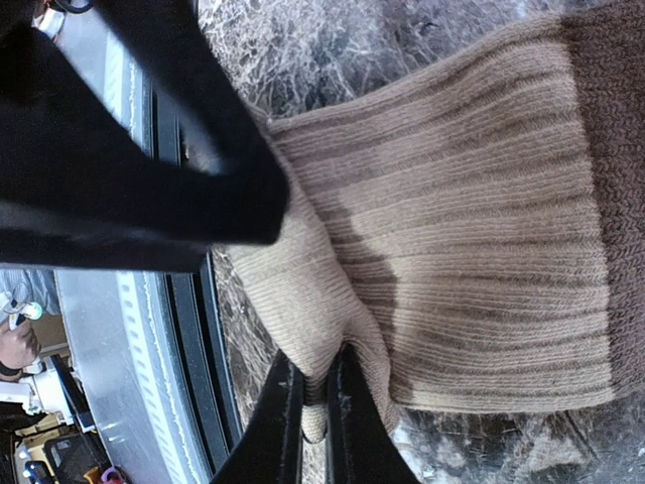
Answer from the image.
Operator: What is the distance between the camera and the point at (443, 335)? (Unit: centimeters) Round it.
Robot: 7 centimeters
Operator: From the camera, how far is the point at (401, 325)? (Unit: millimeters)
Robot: 78 millimeters
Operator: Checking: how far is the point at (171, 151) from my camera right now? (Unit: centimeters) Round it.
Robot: 15 centimeters
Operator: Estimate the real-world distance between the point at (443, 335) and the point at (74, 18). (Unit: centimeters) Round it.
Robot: 53 centimeters
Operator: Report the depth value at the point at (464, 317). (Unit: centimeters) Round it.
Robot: 7 centimeters
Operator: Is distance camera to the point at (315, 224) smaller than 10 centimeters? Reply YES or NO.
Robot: YES
